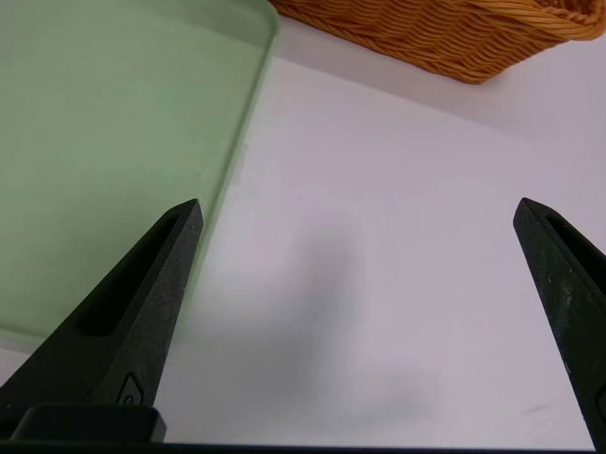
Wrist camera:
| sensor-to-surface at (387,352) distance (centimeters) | 21.8 |
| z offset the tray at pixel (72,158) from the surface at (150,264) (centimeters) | 13.1 |
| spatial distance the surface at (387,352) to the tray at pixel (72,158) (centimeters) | 20.1 |
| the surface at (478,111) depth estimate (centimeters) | 32.2 |
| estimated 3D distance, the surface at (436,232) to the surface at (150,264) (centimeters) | 20.3 |
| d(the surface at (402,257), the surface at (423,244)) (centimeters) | 1.8 |
